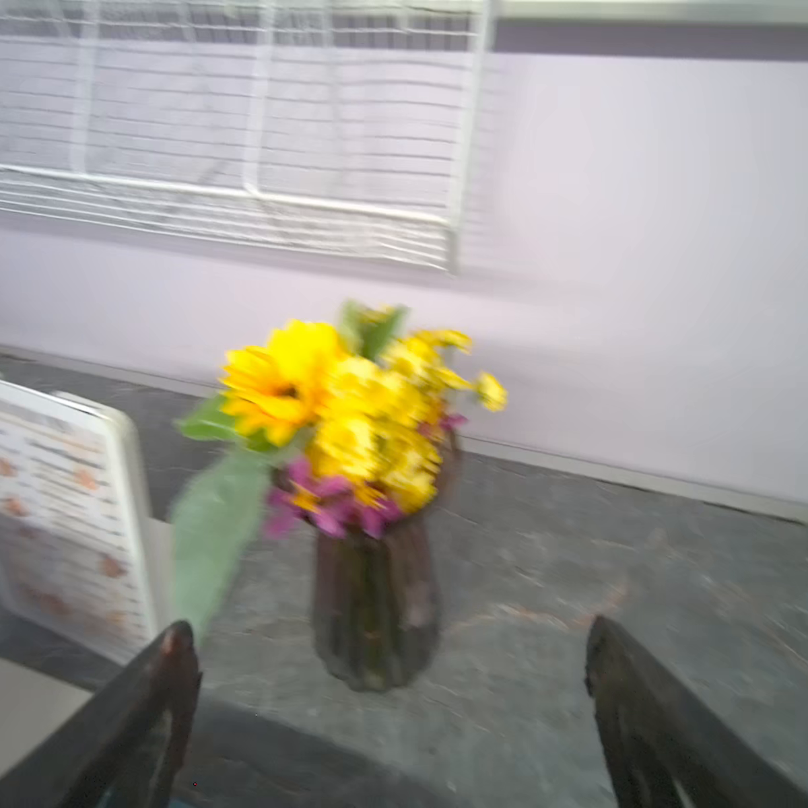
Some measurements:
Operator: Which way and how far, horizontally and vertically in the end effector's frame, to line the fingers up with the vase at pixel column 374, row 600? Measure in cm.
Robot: 1.1 left, 14.3 down
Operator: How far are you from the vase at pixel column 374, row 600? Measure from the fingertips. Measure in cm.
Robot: 19.6
